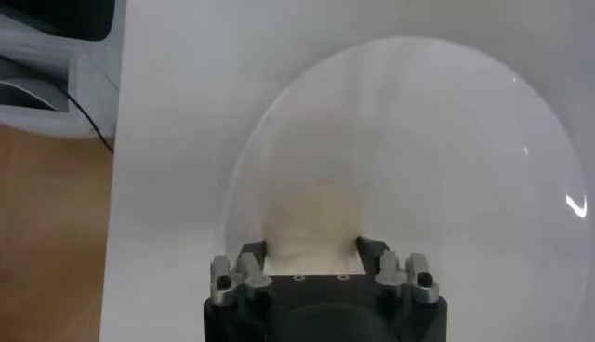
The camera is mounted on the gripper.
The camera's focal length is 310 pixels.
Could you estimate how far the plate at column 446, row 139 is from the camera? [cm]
26.0
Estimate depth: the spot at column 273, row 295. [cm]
15.0
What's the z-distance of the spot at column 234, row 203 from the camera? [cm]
22.4
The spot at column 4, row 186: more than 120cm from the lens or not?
no
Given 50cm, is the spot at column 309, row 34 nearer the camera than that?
yes
